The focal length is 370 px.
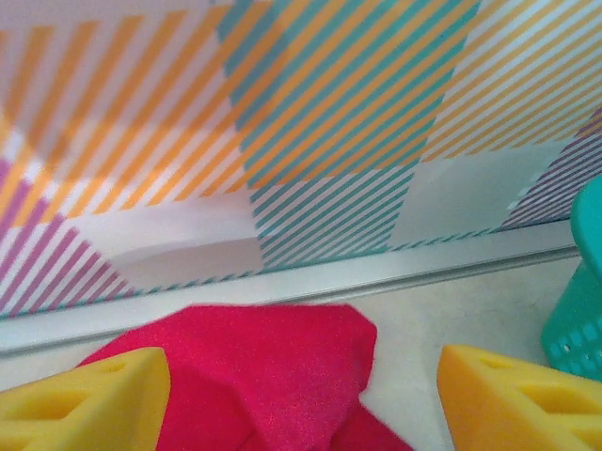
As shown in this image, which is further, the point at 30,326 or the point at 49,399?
the point at 30,326

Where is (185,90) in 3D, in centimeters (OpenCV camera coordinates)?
(-3.9, -4.7, 12.8)

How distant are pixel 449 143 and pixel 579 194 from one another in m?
0.058

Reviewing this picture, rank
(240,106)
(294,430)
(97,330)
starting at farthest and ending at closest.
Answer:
1. (97,330)
2. (294,430)
3. (240,106)

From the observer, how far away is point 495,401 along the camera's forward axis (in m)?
0.067

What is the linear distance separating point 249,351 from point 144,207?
0.095 m

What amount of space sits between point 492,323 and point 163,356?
0.204 meters

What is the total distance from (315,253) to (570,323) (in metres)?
0.142

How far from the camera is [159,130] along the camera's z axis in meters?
0.140

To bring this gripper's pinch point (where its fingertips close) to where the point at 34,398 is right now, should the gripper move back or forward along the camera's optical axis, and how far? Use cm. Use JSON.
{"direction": "back", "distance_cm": 2.4}

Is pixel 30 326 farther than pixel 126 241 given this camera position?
Yes

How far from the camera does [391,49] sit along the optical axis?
131 mm

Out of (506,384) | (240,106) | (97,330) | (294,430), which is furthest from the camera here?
(97,330)

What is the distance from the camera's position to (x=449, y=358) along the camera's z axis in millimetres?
87

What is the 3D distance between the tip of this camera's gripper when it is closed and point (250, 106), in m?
0.095

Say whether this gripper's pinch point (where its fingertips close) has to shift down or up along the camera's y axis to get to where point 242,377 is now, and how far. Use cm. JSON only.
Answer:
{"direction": "down", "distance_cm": 4.5}

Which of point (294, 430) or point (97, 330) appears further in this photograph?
point (97, 330)

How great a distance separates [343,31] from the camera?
122 mm

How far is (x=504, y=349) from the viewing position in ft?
0.707

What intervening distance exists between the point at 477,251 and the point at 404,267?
5.2cm

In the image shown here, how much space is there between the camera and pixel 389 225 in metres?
0.236

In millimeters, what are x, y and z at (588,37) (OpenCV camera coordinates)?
(114, -74, 143)

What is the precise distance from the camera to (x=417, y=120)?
0.163 metres

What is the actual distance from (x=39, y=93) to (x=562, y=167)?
0.864ft

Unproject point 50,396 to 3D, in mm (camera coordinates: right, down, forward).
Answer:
(-47, 33, 70)

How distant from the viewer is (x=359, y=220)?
225 mm

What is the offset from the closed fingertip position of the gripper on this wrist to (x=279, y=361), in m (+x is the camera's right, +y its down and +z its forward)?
(-0.011, 0.038, 0.107)
